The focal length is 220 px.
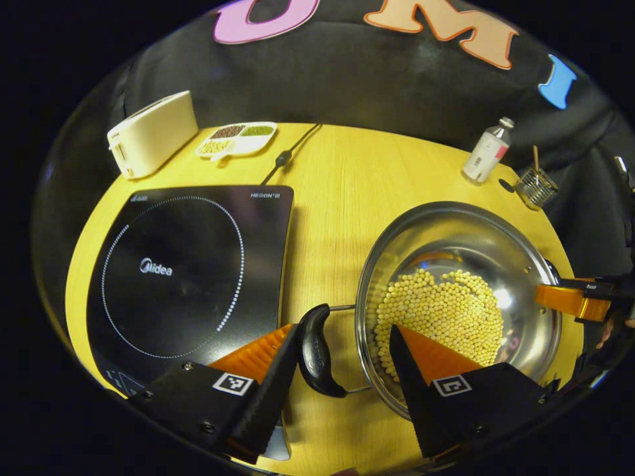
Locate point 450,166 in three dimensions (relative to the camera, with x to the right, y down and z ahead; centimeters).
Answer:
(28.5, -18.4, 37.4)

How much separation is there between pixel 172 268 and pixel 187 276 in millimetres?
23

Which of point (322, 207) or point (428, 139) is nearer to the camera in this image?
point (322, 207)

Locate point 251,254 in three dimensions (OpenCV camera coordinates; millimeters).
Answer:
(-62, 17, 190)

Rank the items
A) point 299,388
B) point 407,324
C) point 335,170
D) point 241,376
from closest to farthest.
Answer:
point 241,376 → point 299,388 → point 407,324 → point 335,170

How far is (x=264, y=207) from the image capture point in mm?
226

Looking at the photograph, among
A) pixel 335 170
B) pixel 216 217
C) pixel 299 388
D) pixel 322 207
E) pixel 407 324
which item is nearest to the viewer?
pixel 299 388

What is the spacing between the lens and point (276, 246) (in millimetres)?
198

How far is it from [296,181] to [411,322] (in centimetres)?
27.1

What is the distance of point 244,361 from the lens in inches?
3.56

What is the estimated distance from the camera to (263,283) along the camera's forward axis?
0.572 feet

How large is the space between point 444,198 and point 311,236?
0.795 feet

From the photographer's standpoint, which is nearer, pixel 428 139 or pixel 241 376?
pixel 241 376

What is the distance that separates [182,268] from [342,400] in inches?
8.22

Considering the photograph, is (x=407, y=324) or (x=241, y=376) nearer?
(x=241, y=376)

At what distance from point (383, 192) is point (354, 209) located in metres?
0.066

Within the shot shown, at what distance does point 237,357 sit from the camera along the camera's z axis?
94mm

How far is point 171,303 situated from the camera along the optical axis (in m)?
0.154

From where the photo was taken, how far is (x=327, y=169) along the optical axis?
1.110ft

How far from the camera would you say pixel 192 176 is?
0.327m

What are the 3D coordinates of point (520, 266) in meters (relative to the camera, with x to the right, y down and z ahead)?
(0.254, 0.040, 0.172)

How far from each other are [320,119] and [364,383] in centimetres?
56.1

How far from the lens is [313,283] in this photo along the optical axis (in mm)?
221
